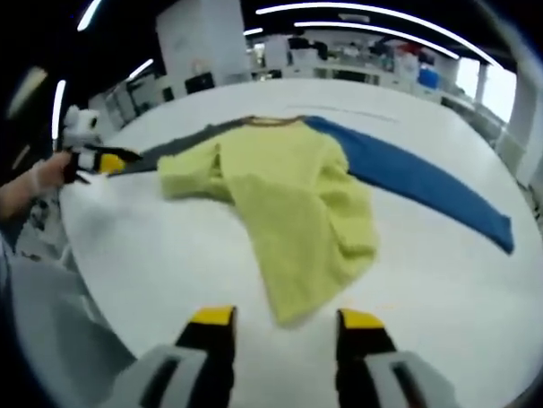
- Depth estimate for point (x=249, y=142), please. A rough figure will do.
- about 32 centimetres
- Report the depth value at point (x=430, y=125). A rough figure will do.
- about 36 centimetres
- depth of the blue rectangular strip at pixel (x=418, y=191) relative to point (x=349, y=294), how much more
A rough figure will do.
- about 6 centimetres
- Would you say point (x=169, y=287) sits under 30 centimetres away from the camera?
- yes
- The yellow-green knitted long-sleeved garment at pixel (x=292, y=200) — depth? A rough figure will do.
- about 20 centimetres
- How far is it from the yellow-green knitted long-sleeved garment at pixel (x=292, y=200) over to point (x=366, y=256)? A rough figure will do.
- about 10 centimetres
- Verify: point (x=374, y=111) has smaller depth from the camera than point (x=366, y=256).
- no
